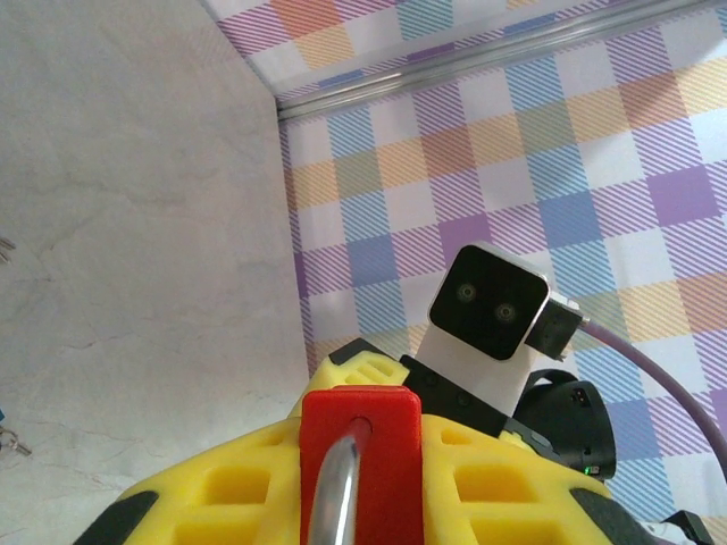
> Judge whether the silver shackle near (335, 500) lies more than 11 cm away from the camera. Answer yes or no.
no
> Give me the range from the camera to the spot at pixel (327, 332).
roughly 83.2 cm
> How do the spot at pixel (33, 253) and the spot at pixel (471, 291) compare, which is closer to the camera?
the spot at pixel (471, 291)
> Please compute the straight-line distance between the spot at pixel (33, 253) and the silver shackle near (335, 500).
roughly 31.3 cm
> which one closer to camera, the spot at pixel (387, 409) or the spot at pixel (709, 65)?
the spot at pixel (387, 409)
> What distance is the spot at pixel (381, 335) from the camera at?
roughly 80.8 cm
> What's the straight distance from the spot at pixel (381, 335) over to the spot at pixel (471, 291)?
roughly 62.3 cm
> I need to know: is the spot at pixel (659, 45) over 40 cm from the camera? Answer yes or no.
yes
